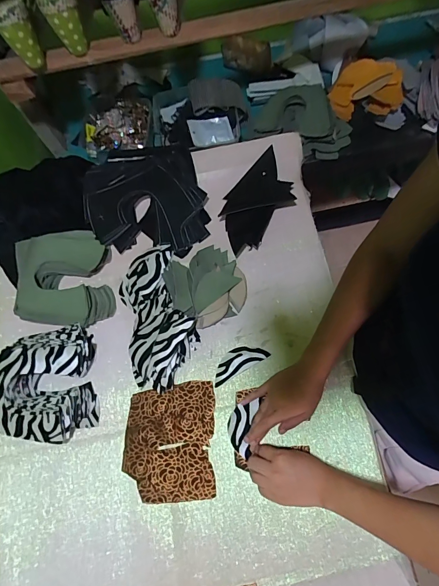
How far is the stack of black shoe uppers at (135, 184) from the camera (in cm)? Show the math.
Opposite edges: (83, 201), (206, 201)
True span ≈ 23.3 cm
Span in pixels = 206 − 83 = 123 px
Focal length ≈ 330 px
Depth = focal length × true span ÷ span in pixels = 330 × 23.3 ÷ 123 = 62.5 cm
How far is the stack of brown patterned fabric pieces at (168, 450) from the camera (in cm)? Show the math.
Opposite edges: (175, 384), (175, 503)
True span ≈ 18.5 cm
Span in pixels = 503 − 384 = 119 px
Depth = focal length × true span ÷ span in pixels = 330 × 18.5 ÷ 119 = 51.3 cm
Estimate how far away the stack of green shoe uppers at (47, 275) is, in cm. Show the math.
Opposite edges: (14, 302), (116, 302)
True span ≈ 17.7 cm
Span in pixels = 116 − 14 = 102 px
Depth = focal length × true span ÷ span in pixels = 330 × 17.7 ÷ 102 = 57.3 cm
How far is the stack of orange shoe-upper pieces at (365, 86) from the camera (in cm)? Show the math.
Opposite edges: (328, 95), (403, 94)
True span ≈ 18.7 cm
Span in pixels = √((403 − 328)² + (95 − 94)²) = 75 px
Depth = focal length × true span ÷ span in pixels = 330 × 18.7 ÷ 75 = 82.3 cm
